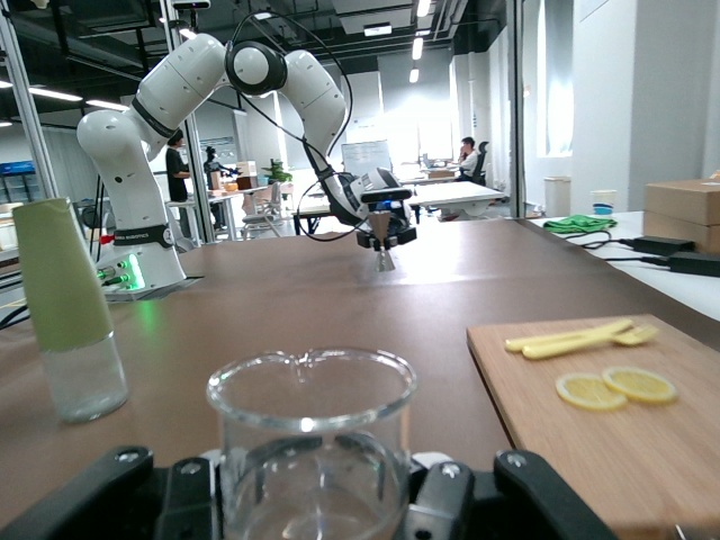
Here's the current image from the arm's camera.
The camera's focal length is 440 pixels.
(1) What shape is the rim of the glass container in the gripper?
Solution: Round, with a small spout
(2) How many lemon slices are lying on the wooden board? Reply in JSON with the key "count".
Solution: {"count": 2}
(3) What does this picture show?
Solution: A gripper holds a clear glass beaker over a brown table, with a white robot arm across from it, a wooden board to the right, and an office-like workspace behind.
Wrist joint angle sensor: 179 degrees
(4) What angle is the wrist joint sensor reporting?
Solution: The wrist joint sensor reports 179 degrees.
(5) Tell me the distance from the viewpoint to the pouring lip near (302, 359). Answer in cm.
Solution: 15.6 cm
